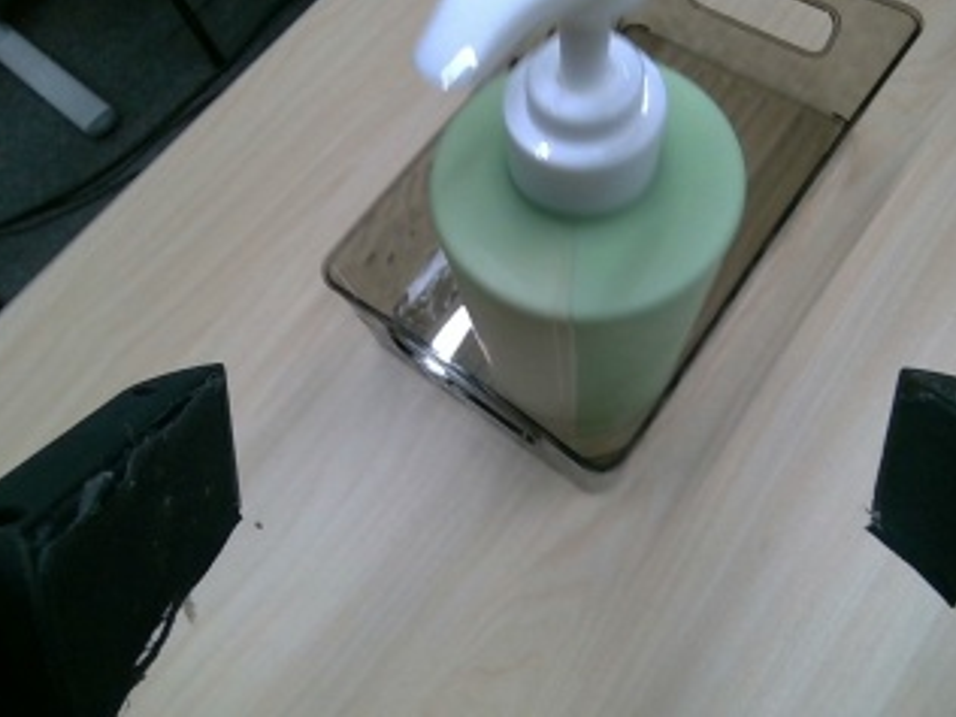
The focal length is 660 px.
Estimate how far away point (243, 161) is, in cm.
41.0
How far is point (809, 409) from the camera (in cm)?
32.0
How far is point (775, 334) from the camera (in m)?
0.334
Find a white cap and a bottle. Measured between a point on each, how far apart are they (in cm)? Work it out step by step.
White cap: at (588, 89), depth ≈ 13.6 cm
Bottle: at (588, 173), depth ≈ 14.6 cm
Gap across the image ≈ 1.5 cm
Depth gap = 14.6 - 13.6 = 1.0 cm
Distance = sqrt(gap across the image^2 + depth gap^2) = sqrt(1.5^2 + 1.0^2) = 1.8 cm
